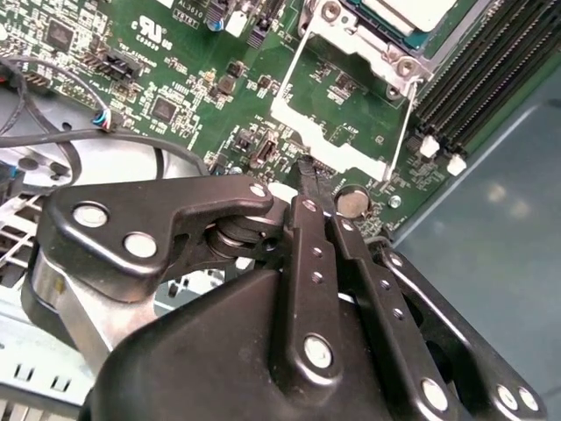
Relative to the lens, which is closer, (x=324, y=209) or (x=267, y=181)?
(x=324, y=209)

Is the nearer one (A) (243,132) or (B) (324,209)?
(B) (324,209)

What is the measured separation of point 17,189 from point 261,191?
128 millimetres

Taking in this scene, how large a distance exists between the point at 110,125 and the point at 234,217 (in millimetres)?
112

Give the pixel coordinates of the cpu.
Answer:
[412, 11]

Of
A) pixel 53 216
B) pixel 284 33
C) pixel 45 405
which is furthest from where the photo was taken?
pixel 45 405

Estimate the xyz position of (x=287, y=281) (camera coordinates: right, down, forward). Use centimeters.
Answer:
(0.2, 1.7, 8.0)

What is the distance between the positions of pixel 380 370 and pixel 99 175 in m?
0.217

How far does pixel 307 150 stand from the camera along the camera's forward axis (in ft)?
0.663

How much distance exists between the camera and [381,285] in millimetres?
94

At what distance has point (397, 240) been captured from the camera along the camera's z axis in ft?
0.746

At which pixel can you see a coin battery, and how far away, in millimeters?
[352,201], 214 millimeters

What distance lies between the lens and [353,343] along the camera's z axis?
7.9cm

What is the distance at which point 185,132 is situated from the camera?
0.645 feet

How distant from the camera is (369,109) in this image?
7.45 inches

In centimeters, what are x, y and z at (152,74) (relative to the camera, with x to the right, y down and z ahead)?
(-6.6, -7.0, 18.0)

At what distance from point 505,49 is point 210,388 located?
7.85 inches

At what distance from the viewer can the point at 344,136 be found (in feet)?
0.648

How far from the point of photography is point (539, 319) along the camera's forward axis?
0.133m
